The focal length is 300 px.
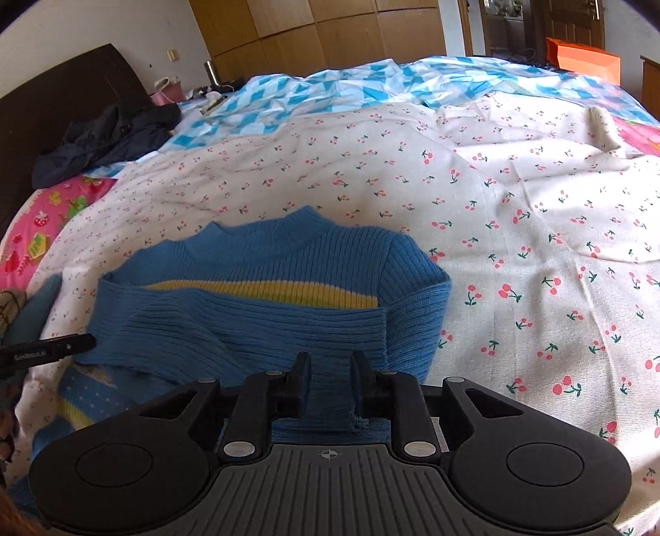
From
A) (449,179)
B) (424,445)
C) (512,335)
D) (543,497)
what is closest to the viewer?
(543,497)

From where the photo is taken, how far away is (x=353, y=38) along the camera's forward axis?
1.59m

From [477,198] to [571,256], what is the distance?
0.396ft

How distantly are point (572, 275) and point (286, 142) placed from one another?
0.41 meters

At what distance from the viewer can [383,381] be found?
9.3 cm

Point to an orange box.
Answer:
(586, 55)

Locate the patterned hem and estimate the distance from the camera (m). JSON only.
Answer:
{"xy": [83, 395], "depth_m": 0.211}

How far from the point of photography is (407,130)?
340 millimetres

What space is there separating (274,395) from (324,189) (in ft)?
0.93

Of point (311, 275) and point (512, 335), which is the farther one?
point (311, 275)

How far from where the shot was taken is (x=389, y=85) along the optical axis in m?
0.61

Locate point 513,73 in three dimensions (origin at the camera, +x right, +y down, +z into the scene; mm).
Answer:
(554, -641, 645)

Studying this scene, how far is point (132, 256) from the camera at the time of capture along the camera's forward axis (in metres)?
0.33

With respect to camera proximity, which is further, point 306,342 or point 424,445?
point 306,342

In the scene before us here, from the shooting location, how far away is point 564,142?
283 millimetres

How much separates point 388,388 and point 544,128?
49.2 centimetres

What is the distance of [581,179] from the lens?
8.77 inches

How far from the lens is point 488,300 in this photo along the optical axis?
20.1 cm

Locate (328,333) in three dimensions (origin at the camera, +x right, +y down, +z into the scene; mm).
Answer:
(-1, 30, 191)
